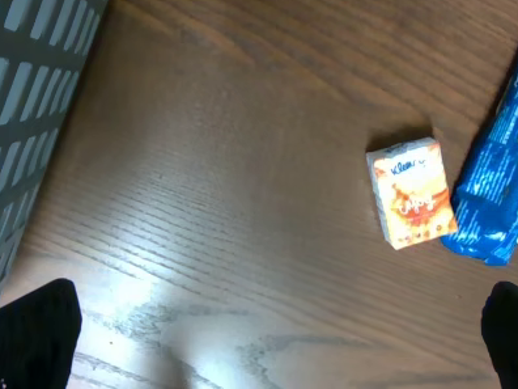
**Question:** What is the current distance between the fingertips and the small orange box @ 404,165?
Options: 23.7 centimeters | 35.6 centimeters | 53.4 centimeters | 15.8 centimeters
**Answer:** 23.7 centimeters

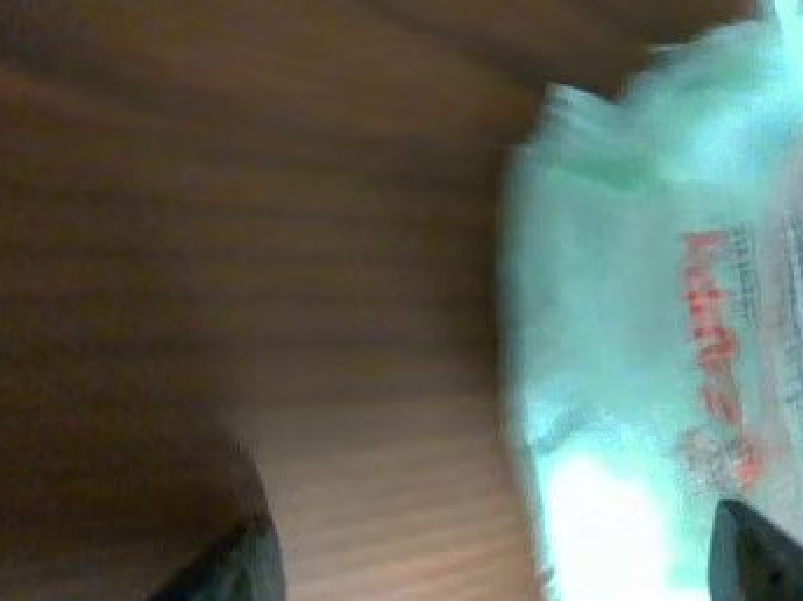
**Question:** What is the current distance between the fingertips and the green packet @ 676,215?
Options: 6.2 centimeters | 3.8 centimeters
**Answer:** 6.2 centimeters

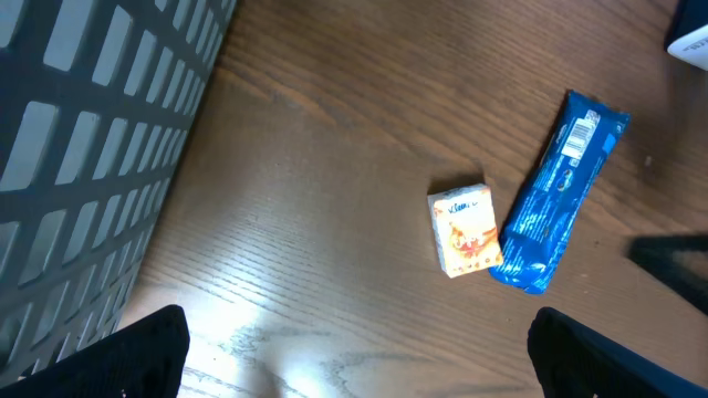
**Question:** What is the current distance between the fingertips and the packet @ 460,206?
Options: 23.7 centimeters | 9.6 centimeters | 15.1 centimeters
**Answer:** 23.7 centimeters

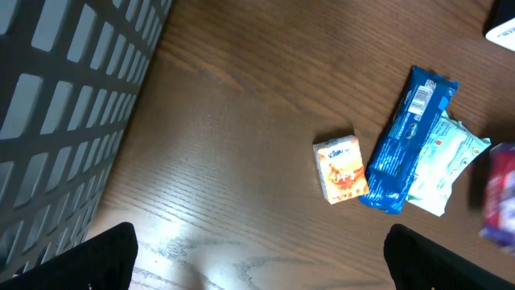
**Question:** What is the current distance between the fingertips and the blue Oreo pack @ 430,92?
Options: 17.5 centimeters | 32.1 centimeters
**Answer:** 32.1 centimeters

